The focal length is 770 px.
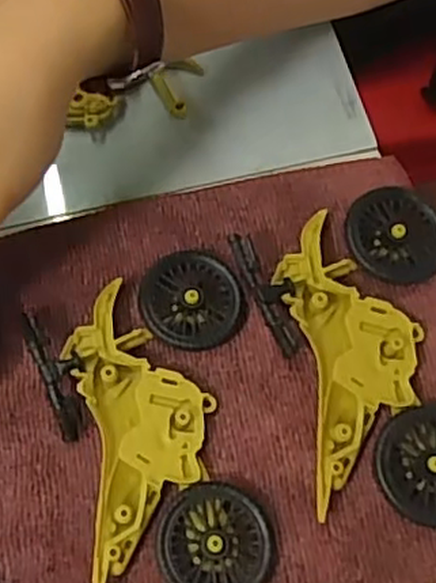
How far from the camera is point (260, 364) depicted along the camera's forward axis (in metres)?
0.284

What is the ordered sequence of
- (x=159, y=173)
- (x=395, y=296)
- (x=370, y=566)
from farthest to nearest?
(x=159, y=173) → (x=395, y=296) → (x=370, y=566)

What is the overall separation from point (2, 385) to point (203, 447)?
0.077 meters

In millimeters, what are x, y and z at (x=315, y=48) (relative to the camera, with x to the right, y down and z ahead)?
(43, -106, 332)

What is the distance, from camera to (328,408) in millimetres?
273

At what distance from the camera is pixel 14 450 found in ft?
0.898

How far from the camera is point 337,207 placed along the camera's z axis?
30.4 cm

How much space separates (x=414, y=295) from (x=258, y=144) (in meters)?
0.090

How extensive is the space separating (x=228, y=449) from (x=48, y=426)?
65 millimetres

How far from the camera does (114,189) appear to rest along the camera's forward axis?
32.2 cm

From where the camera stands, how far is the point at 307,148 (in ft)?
1.063

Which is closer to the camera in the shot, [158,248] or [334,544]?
[334,544]

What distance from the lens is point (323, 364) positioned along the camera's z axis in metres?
0.277

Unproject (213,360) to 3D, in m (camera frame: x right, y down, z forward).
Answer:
(-0.002, 0.025, 0.284)

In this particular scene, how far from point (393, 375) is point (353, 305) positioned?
0.093 feet

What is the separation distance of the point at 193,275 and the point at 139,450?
6.7 centimetres

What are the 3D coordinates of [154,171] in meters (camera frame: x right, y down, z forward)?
(-0.027, -0.051, 0.323)

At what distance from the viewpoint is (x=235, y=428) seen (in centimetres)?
27.5

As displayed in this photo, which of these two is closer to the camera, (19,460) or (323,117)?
(19,460)

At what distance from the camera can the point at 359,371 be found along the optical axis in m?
0.276

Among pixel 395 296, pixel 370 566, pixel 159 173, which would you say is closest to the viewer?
pixel 370 566

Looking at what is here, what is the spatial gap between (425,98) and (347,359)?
1.526 ft

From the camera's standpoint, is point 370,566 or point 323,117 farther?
point 323,117
